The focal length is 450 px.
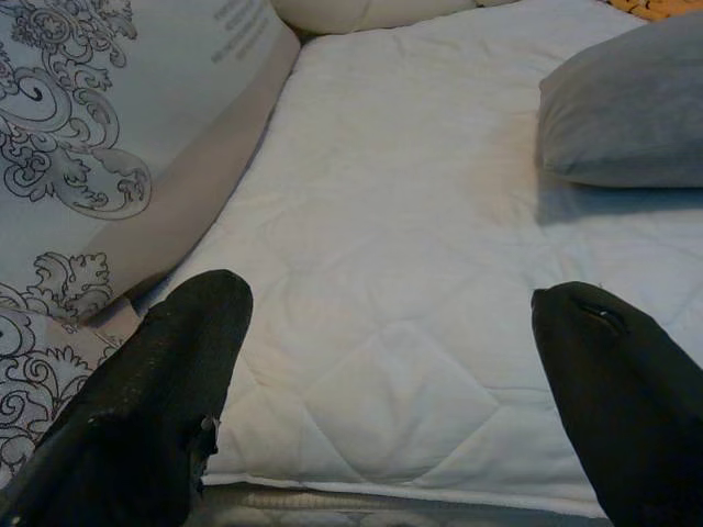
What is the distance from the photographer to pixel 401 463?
346 mm

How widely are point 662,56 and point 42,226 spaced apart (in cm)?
55.2

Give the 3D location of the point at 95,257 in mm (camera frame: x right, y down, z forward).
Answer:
(-235, -8, 401)

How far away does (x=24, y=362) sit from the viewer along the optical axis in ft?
0.894

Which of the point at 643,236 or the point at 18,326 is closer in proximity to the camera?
the point at 18,326

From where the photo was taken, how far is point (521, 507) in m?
0.330

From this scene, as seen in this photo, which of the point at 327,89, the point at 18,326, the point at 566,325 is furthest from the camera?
the point at 327,89

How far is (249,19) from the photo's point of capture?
2.590ft

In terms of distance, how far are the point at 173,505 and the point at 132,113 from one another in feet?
1.598

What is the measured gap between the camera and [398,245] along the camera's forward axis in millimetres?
461

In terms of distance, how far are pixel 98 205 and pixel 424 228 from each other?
1.039 feet

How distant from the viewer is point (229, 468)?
356 mm

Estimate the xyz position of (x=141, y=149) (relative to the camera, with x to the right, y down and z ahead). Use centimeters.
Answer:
(-22.3, -12.0, 46.2)

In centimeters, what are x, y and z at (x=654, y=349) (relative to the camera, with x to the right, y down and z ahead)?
(4.6, 1.3, 6.9)

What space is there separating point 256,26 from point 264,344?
654 millimetres

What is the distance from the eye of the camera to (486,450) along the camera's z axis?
0.334m

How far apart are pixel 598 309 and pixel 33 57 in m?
0.488

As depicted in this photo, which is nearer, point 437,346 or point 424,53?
point 437,346

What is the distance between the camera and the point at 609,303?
0.082 m

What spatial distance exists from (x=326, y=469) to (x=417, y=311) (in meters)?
0.149

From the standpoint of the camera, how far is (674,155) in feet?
1.268

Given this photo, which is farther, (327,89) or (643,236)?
(327,89)

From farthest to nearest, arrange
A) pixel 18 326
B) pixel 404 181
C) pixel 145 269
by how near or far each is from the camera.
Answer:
1. pixel 404 181
2. pixel 145 269
3. pixel 18 326
